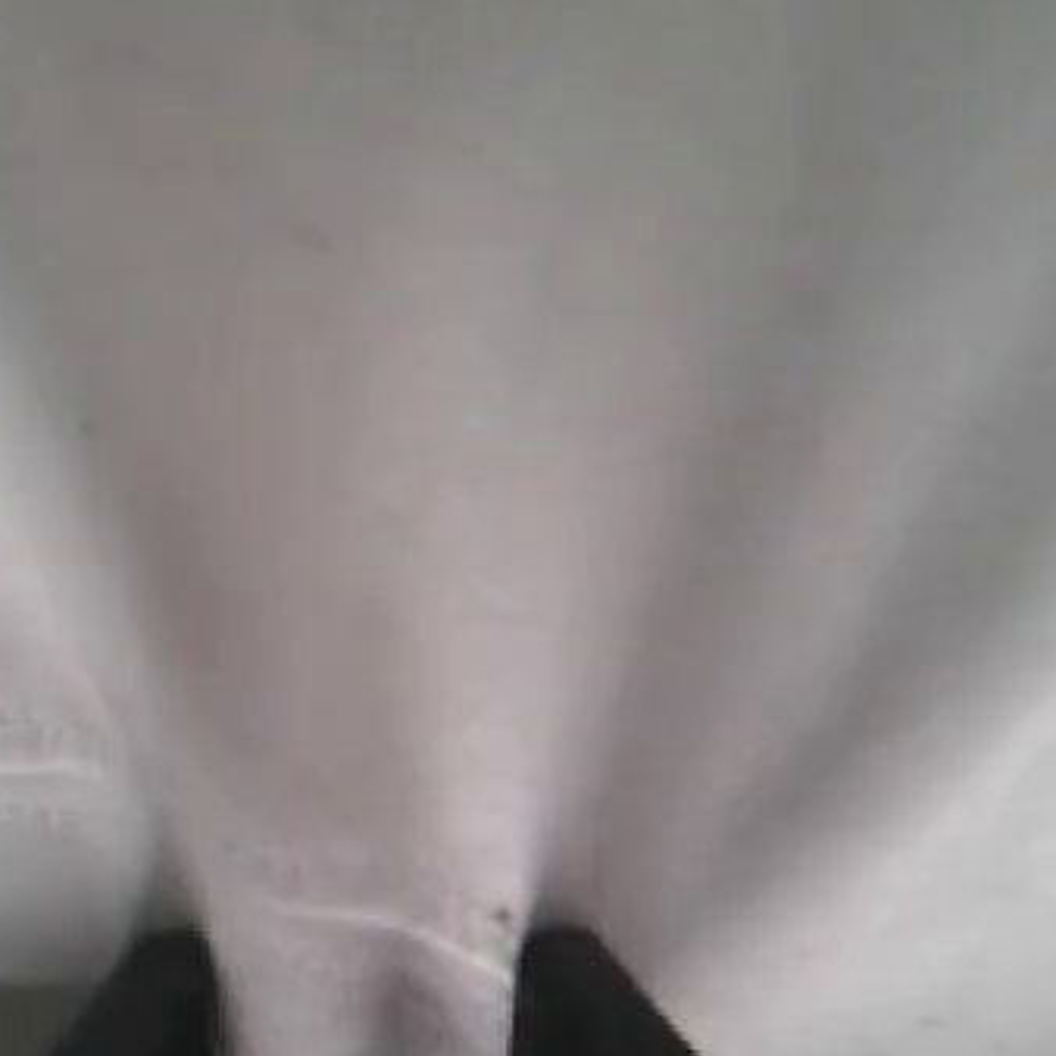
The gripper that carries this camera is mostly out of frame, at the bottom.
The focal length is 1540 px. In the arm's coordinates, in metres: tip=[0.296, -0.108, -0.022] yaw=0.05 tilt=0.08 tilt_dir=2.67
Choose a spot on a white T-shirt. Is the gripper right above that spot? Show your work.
White T-shirt: at (373, 454)
Where the gripper would land: (353, 1016)
Error right in the image: about 0.000 m
Error up in the image: about 0.046 m
Image right, in the arm's axes = (cos(yaw), sin(yaw)) = (cos(0.05), sin(0.05)) = (0.999, 0.050)
Image up, in the arm's axes = (-sin(yaw), cos(yaw)) = (-0.050, 0.999)
Move = error right * image right + error up * image up = 0.000 * (0.999, 0.050) + 0.046 * (-0.050, 0.999) = (-0.002, 0.046) m
Target = tip + move = (0.296, -0.108) + (-0.002, 0.046) = (0.294, -0.062) m
Length of the move = sqrt((-0.002)^2 + 0.046^2) = 0.046 m
Lined up (within 0.02 m)? 0.046 >= 0.02, so no
